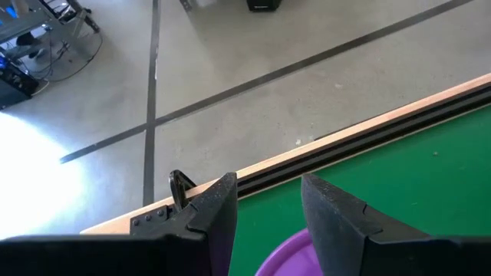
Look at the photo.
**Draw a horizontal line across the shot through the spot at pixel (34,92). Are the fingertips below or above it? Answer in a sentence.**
In the shot, the fingertips are below the spot at pixel (34,92).

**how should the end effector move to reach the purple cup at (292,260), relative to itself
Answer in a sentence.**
Shift 2.3 centimeters right, 9.0 centimeters down and 4.5 centimeters forward.

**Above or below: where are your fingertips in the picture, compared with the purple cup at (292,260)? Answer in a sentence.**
The fingertips appear above the purple cup at (292,260) in the picture.

